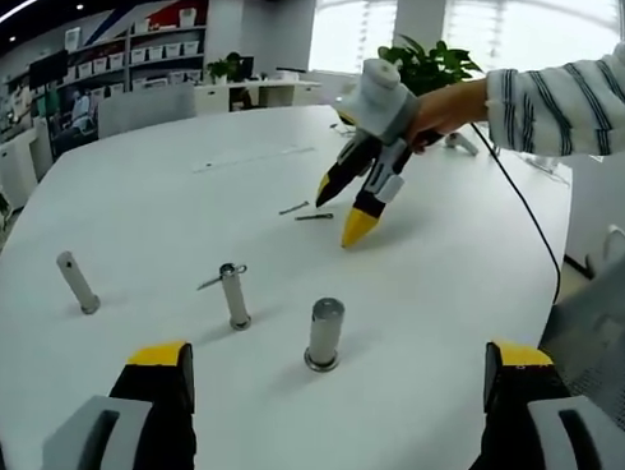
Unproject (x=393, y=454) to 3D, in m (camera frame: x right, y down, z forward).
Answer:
(0.050, 0.148, 0.131)

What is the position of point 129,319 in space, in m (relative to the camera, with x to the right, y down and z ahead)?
(-0.174, 0.080, 0.204)

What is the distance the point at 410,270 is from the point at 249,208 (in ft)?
0.758

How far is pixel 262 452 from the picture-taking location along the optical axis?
13.2 centimetres

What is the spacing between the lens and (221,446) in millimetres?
131

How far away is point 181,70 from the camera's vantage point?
3755 millimetres

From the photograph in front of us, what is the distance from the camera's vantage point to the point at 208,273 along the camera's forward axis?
0.872ft

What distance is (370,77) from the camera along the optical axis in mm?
219

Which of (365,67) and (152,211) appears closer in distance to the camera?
(365,67)

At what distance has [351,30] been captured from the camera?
2.826 m

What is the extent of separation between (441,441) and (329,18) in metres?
4.408

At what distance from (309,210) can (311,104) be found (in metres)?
3.155

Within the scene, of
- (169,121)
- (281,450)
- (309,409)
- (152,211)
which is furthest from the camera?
(169,121)

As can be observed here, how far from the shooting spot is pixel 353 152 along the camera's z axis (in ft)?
1.079

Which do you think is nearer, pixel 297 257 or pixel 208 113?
pixel 297 257

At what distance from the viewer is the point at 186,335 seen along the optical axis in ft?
0.666

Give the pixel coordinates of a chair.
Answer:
[624,313]

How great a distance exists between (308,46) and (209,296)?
452.7cm
